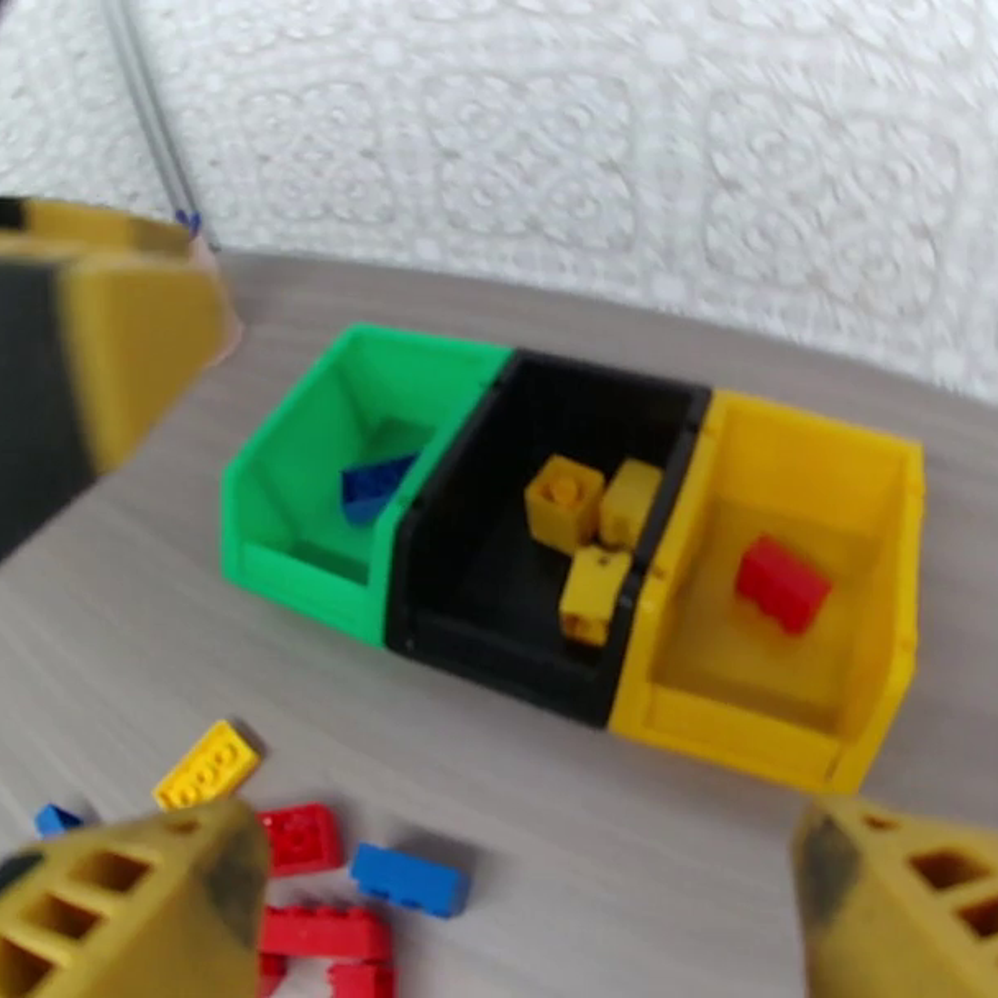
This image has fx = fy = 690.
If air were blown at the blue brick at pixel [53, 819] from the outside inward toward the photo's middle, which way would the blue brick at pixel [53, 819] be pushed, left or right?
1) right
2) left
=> 1
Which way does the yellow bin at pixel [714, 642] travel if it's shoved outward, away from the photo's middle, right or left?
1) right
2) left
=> 1
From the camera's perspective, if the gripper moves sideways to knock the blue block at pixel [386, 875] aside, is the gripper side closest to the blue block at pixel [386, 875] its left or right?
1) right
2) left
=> 2
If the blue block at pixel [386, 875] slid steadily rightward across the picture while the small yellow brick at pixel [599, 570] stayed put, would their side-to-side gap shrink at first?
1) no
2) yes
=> 2
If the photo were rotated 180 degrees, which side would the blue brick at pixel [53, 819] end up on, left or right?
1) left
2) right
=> 2
